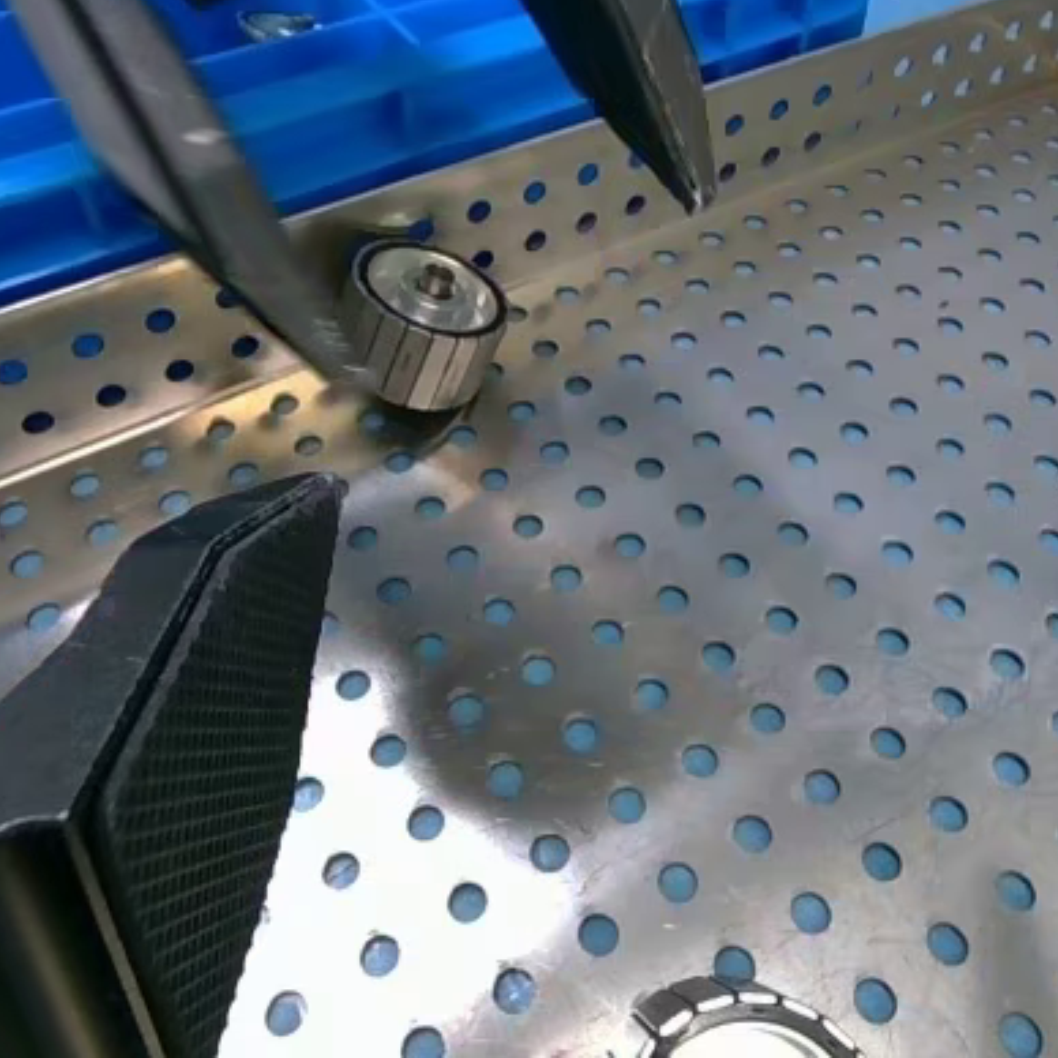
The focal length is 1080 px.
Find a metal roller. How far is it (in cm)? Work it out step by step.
Position in the image: (421, 309)
Opposite edges: (346, 303), (496, 354)
Apparent span = sqrt((496 - 346)^2 + (354 - 303)^2) = 158 px
Actual span ≈ 3.3 cm
Distance from the camera = focal length * actual span / apparent span = 1080 * 3.3 / 158 = 22.6 cm
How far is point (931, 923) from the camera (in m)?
0.166
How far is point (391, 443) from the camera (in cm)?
23.2
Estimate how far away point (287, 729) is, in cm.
8.3
